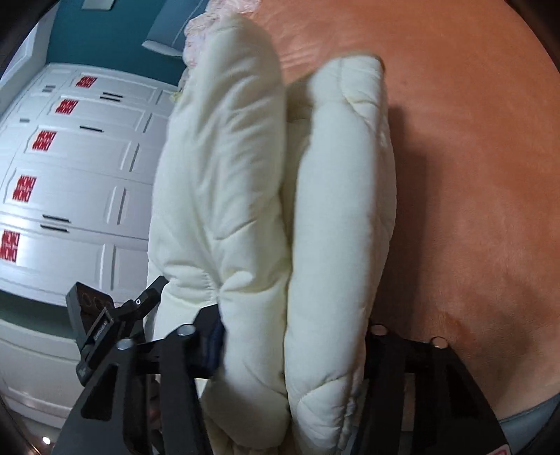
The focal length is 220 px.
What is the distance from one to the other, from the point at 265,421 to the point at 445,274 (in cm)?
11.6

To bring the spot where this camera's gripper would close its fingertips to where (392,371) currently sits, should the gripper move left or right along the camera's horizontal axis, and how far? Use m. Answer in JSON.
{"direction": "right", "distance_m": 0.035}

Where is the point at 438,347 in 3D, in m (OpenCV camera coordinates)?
(0.063, 0.045, 0.061)

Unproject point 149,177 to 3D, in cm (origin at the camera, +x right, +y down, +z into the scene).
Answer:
(-91.4, -40.8, 129.9)

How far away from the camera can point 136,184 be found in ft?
4.016

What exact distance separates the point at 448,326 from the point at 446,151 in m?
0.104

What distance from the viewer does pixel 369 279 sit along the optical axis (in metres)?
0.063

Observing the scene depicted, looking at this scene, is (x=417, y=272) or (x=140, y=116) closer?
(x=417, y=272)

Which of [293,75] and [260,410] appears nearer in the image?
[260,410]

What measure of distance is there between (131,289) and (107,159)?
91.4cm

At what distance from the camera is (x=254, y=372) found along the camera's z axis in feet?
0.226

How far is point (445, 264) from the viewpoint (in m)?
0.095

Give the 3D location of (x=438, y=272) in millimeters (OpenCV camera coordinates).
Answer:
(90, 21, 98)

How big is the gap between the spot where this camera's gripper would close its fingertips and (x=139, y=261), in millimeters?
1308

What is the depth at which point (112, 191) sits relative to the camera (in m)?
1.090

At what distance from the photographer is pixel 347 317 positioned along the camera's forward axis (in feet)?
0.199

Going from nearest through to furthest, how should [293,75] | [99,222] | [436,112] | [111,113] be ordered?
1. [436,112]
2. [293,75]
3. [99,222]
4. [111,113]

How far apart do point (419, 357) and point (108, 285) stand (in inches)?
54.53

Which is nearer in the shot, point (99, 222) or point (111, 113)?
point (99, 222)

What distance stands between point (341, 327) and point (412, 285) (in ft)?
0.255

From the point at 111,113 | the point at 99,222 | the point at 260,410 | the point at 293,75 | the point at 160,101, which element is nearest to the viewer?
the point at 260,410

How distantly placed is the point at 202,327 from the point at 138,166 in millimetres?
1617

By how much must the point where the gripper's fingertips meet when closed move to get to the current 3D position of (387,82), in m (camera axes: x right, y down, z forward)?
(0.090, -0.165, 0.003)

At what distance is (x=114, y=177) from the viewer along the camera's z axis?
1.115 metres

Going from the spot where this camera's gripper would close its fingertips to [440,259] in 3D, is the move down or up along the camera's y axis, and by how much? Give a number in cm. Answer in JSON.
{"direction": "up", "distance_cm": 2.3}

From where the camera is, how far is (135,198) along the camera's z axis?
1.198 metres

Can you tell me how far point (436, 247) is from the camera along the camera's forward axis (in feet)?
0.331
